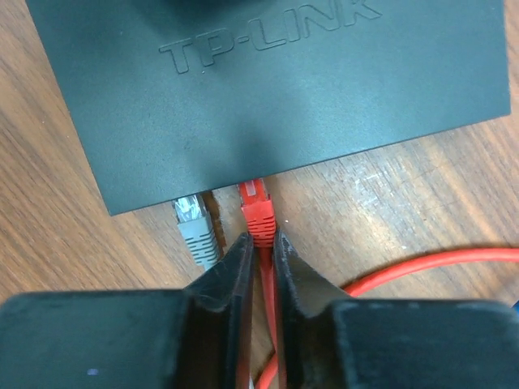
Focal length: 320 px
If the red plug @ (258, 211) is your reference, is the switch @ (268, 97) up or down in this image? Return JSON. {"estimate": "up"}
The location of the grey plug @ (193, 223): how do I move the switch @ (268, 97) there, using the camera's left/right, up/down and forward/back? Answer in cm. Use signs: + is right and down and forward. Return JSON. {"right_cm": -3.2, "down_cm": 4.7, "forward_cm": 2.2}
